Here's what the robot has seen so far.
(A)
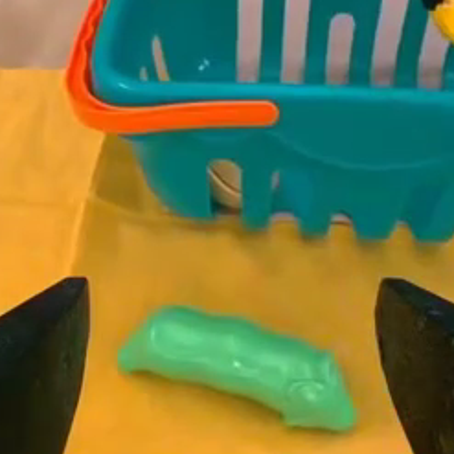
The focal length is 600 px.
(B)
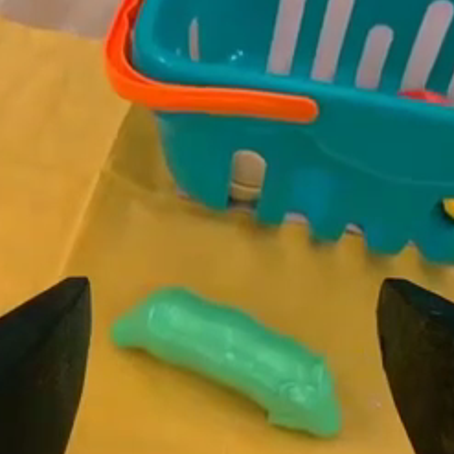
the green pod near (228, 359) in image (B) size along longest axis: 8.2 cm
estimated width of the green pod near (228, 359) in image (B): 2.7 cm
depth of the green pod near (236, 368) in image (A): 21.5 cm
